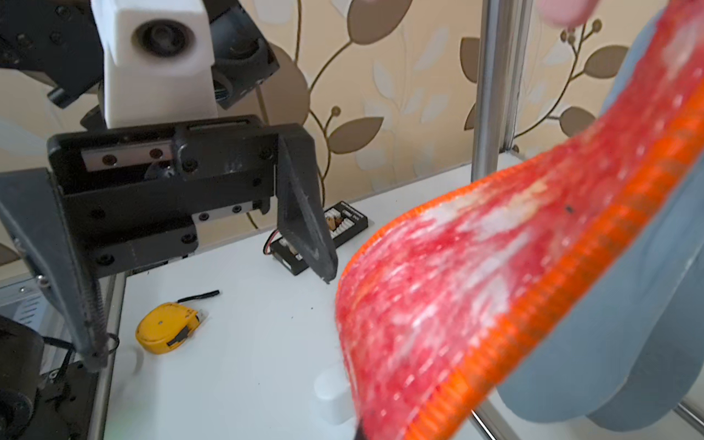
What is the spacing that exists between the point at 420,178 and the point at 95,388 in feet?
1.948

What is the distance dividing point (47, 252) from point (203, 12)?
4.27 inches

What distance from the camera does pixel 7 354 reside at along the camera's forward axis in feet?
1.070

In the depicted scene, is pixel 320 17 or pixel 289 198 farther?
pixel 320 17

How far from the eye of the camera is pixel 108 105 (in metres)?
0.178

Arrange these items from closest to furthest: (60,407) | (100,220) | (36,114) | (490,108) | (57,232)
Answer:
(57,232) → (100,220) → (490,108) → (60,407) → (36,114)

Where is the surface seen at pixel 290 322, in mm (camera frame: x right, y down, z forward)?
(-76, 122, 479)

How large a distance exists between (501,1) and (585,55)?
0.411 metres

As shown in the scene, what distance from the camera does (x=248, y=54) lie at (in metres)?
0.283

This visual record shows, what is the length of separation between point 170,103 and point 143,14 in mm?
51

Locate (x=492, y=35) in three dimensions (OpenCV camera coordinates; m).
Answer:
(0.102, -0.123, 0.257)

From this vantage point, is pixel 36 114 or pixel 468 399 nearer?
pixel 468 399

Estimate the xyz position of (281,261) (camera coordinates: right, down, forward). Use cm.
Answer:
(-9.9, 5.7, 54.8)

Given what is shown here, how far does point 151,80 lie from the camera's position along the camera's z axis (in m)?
0.170

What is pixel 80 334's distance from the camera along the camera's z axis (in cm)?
15.1

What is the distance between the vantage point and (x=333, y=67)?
0.605 metres

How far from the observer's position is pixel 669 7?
58 mm

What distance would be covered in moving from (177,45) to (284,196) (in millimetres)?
89

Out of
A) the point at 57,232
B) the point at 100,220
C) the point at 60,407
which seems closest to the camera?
the point at 57,232

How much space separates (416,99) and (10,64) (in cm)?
56.5

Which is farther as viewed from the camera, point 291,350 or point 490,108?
point 291,350

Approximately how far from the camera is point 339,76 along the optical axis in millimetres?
614

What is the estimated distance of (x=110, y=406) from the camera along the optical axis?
1.396ft
